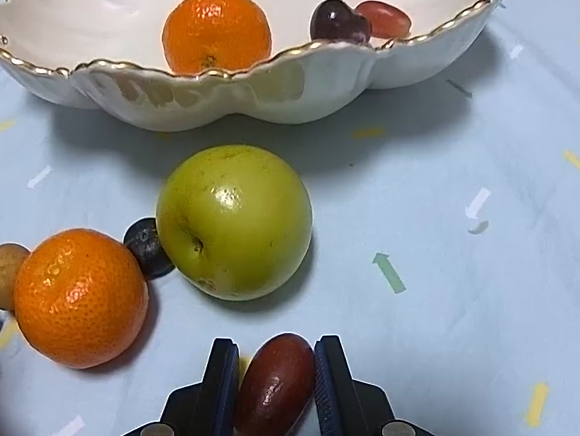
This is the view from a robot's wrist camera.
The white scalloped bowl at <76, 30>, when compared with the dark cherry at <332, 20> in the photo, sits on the left.
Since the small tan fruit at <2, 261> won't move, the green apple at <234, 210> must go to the left in the image to meet it.
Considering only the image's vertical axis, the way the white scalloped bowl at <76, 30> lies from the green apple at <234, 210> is up.
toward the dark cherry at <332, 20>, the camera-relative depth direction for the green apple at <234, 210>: farther
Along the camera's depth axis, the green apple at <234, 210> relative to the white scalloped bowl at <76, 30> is closer.
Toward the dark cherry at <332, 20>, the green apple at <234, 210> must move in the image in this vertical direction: up.
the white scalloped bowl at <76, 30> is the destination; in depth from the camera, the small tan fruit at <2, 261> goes farther
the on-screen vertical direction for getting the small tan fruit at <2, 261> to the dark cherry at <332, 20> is up
